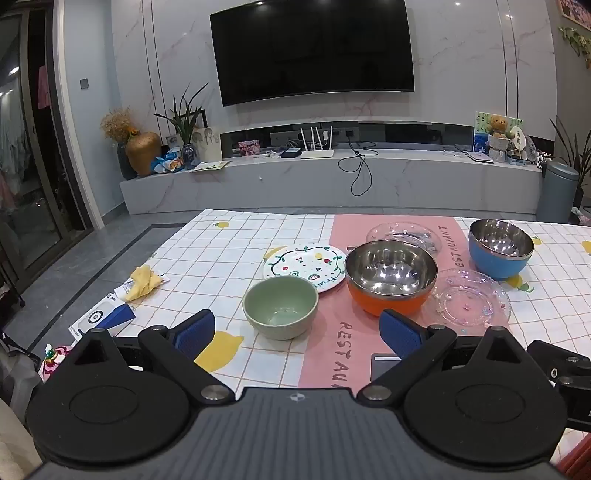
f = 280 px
Input: Order pixel [356, 294] and pixel [489, 211] by distance to the camera: which is closest? Tell me briefly.
Output: Should be pixel [356, 294].
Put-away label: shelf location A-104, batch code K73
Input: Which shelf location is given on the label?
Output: The shelf location is A-104.
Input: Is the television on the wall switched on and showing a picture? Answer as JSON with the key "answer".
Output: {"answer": "no"}
Input: which one closer to camera, the green bowl located at [280, 307] or the desk located at [229, 251]? Tell me briefly.
Output: The closer one is the green bowl.
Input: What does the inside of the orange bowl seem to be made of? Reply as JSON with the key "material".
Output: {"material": "metal"}
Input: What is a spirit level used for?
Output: A spirit level is used to check whether a surface is perfectly horizontal or vertical.
Input: Which of pixel [112, 81] and pixel [433, 109] is at the front, depth-wise? Tell me briefly.
Output: Pixel [433, 109] is nearer.
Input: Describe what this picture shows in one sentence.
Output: Black robotic equipment sits in front of a table set with bowls and plates, with a large wall-mounted TV and a long low ledge in the background.
